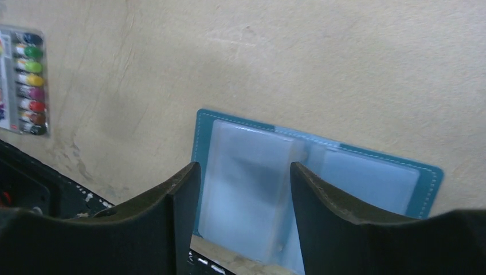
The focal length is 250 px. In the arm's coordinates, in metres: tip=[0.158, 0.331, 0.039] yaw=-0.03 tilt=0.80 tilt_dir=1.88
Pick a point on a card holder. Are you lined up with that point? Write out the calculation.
Card holder: at (245, 149)
Where the gripper would land, going straight down: (257, 157)
Gap right in the image ≈ -0.009 m
Gap up in the image ≈ 0.006 m
Image right, in the arm's axes = (cos(yaw), sin(yaw)) = (cos(-0.03), sin(-0.03)) = (1.000, -0.030)
Image up, in the arm's axes = (-sin(yaw), cos(yaw)) = (0.030, 1.000)
Move = gap right · image right + gap up · image up = -0.009 · (1.000, -0.030) + 0.006 · (0.030, 1.000) = (-0.009, 0.006) m
Target = tip + move = (0.158, 0.331) + (-0.009, 0.006) = (0.149, 0.337) m
Length of the move = √((-0.009)² + 0.006²) = 0.011 m
Lined up (within 0.02 m)? 0.011 < 0.02, so yes
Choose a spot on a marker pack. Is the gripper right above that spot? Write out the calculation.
Marker pack: at (24, 114)
Where the gripper would land, going straight down: (257, 157)
Gap right in the image ≈ -0.231 m
Gap up in the image ≈ 0.028 m
Image right, in the arm's axes = (cos(yaw), sin(yaw)) = (cos(-0.03), sin(-0.03)) = (1.000, -0.030)
Image up, in the arm's axes = (-sin(yaw), cos(yaw)) = (0.030, 1.000)
Move = gap right · image right + gap up · image up = -0.231 · (1.000, -0.030) + 0.028 · (0.030, 1.000) = (-0.230, 0.035) m
Target = tip + move = (0.158, 0.331) + (-0.230, 0.035) = (-0.072, 0.366) m
Length of the move = √((-0.230)² + 0.035²) = 0.233 m
Lined up (within 0.02 m)? 0.233 ≥ 0.02, so no
